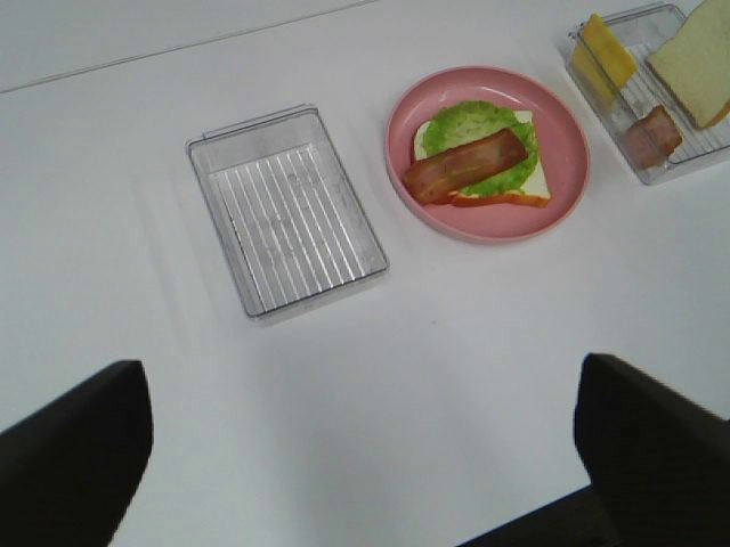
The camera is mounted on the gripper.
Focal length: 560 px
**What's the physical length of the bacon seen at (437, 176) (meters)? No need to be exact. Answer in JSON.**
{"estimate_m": 0.13}

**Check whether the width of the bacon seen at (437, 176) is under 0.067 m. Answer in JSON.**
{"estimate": true}

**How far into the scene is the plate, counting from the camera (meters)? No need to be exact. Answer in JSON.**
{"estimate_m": 0.60}

